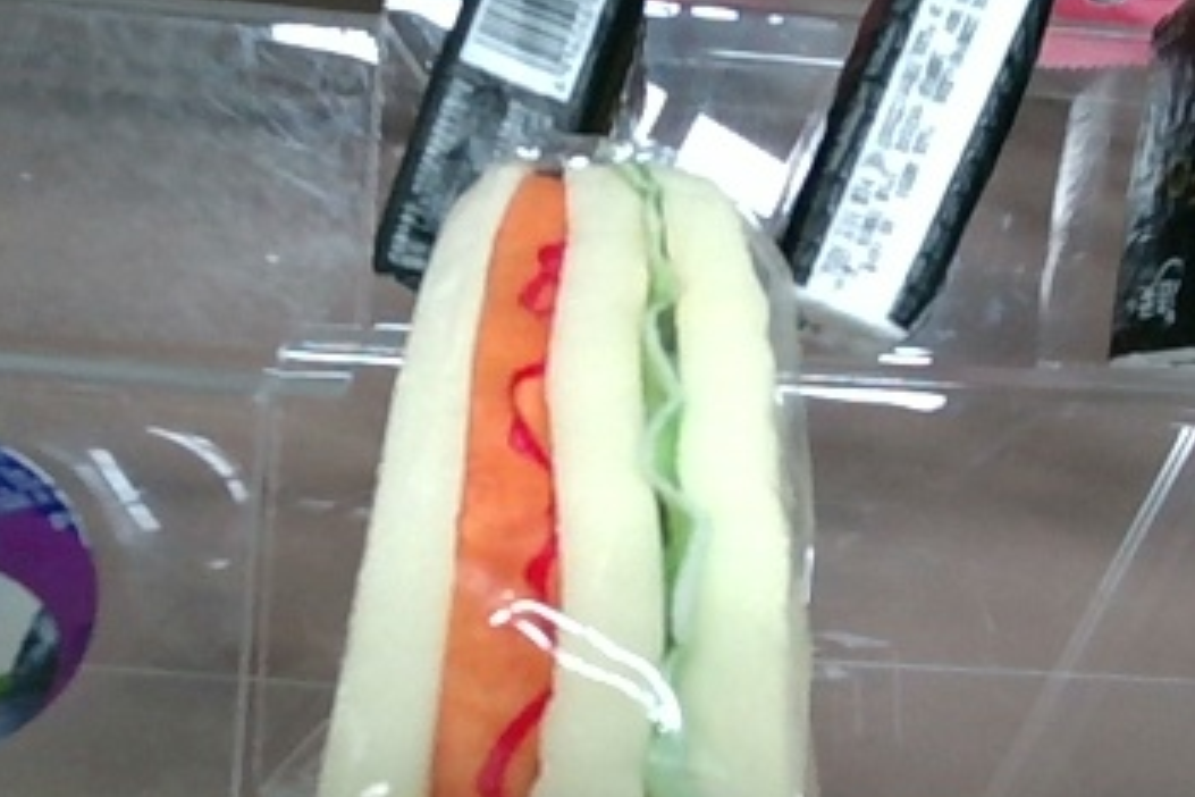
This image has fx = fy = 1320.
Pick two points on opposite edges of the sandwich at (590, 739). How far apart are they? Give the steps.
True span ≈ 5.2 cm
Opposite edges: (334, 715), (809, 761)
Span in pixels = sqrt((809 - 334)^2 + (761 - 715)^2) = 477 px
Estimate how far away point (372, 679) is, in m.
0.15
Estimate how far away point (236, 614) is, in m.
0.21
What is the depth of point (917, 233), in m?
0.22
